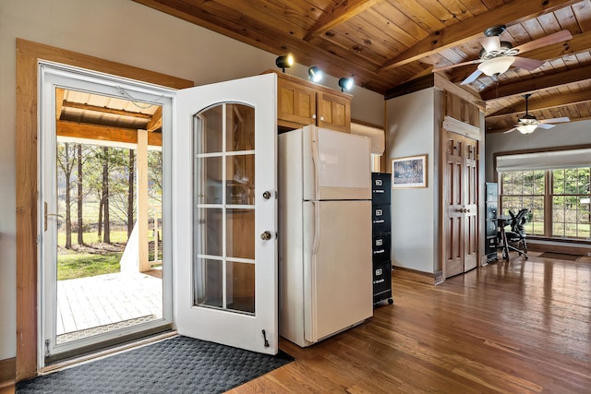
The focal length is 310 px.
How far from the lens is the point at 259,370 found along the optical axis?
6.78 ft

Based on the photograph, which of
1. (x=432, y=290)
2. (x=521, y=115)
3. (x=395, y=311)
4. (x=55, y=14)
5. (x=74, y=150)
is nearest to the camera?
(x=55, y=14)

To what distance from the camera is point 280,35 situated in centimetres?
307

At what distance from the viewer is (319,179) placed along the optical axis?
7.77ft

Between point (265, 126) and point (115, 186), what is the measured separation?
1.50 meters

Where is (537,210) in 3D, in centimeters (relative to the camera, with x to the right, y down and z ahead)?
(537, 31, 687)

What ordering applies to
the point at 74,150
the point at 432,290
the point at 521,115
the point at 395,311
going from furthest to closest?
the point at 521,115, the point at 432,290, the point at 395,311, the point at 74,150

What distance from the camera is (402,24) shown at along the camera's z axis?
3.26 m

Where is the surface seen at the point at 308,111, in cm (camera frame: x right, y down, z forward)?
(12, -78, 280)

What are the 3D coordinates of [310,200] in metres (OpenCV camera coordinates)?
(0.12, 0.03, 2.36)

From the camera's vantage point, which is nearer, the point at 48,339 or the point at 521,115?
the point at 48,339

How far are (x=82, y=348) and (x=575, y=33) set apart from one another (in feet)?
18.6

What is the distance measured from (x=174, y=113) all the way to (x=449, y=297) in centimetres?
350

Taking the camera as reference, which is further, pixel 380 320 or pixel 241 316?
pixel 380 320

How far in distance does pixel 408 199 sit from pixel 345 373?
2953mm

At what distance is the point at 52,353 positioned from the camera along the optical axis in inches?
84.3

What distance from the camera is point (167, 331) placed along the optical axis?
2.61 metres

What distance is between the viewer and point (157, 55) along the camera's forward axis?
2467 mm

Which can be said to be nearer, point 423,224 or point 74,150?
point 74,150

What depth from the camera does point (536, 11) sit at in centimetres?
271

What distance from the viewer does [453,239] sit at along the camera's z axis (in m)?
4.50

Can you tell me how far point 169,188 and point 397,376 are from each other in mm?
2238

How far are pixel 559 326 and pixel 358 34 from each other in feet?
11.1
